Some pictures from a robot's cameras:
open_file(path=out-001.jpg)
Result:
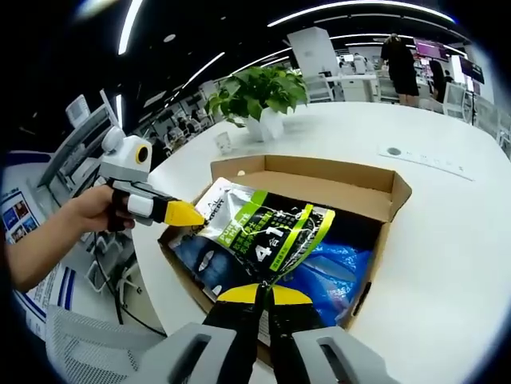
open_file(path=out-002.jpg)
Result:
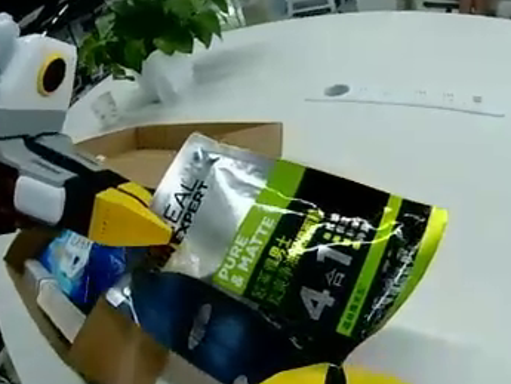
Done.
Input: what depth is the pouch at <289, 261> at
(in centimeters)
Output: I'd say 14.4 centimeters.
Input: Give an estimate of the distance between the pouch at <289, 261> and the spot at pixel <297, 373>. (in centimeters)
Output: About 6.1 centimeters.
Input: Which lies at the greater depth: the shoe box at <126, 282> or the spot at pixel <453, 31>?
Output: Probably the spot at pixel <453, 31>.
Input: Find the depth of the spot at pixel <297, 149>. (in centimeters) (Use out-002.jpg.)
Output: The spot at pixel <297, 149> sits about 38.1 centimeters away.
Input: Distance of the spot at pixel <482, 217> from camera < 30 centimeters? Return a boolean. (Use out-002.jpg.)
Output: true
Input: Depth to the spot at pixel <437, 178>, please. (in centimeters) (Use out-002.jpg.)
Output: Looks like 26.7 centimeters.
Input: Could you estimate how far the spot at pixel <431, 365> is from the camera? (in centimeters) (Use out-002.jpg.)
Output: It's 15.6 centimeters away.
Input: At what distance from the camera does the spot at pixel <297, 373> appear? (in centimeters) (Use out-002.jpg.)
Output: Estimated at 9.0 centimeters.
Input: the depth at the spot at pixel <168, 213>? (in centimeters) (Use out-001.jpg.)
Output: I'd say 17.4 centimeters.
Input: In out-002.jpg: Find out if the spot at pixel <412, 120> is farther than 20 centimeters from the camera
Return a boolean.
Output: true
